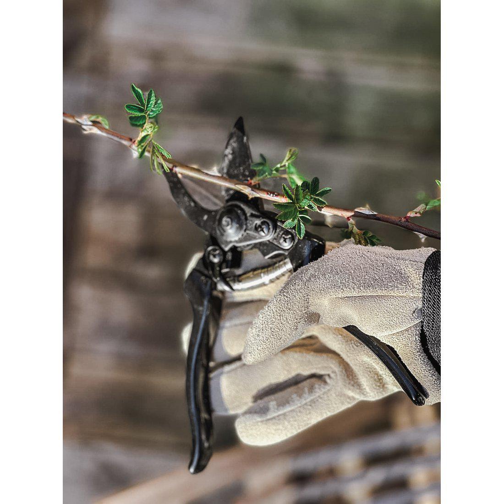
| 3D dist the thin twig at (244, 187) to the pruning shears at (235, 276) | 2.1 inches. |
| the pruning shears depth (from camera) | 15.9 inches. |
| the young leaf cluster at (147, 127) camera range | 15.0 inches. |
| depth at the thin twig | 15.2 inches. |
| lens-to-point at (170, 261) distance | 21.3 inches. |
| spatial distance the gardening glove at (360, 305) to the young leaf cluster at (147, 127) | 5.9 inches. |
| the gardening glove at (360, 305) depth value | 14.1 inches. |
